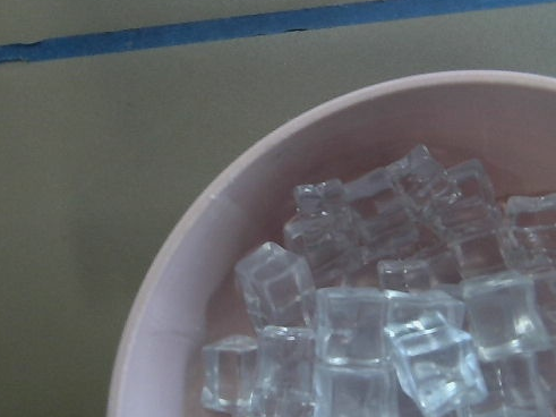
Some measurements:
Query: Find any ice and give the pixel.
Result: 399,347
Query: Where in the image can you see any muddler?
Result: not found
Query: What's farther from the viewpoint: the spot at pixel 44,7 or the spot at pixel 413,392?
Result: the spot at pixel 44,7
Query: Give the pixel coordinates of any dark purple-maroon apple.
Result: not visible
